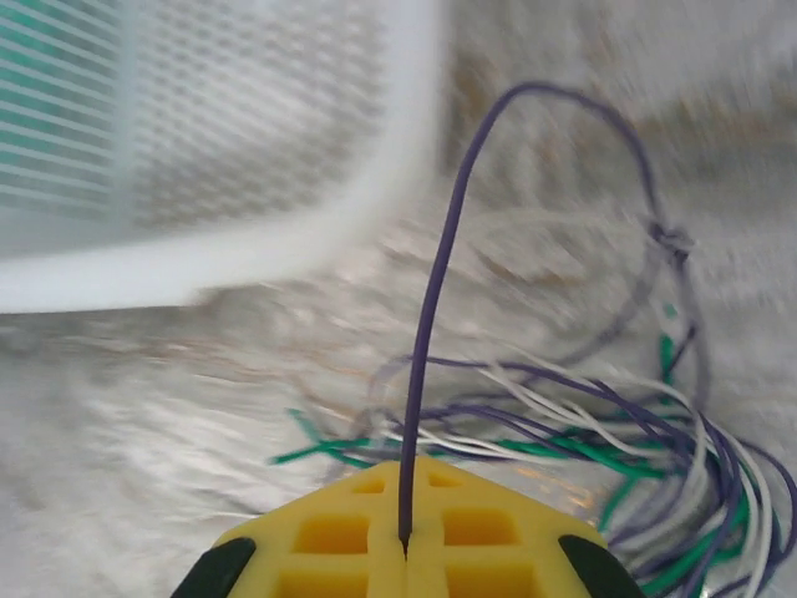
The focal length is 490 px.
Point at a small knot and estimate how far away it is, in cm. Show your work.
Location: (676, 243)
Endpoints: (657, 222), (688, 257)
Size in pixels = √((688 − 657)² + (257 − 222)²) = 47 px
Actual size ≈ 1.6 cm
Depth = focal length × actual size / size in pixels = 490 × 1.6 / 47 = 16.7 cm
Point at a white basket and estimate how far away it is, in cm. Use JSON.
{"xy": [197, 146], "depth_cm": 25.6}
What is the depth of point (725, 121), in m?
0.16
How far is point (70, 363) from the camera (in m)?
0.30
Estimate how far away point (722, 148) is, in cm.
16.0
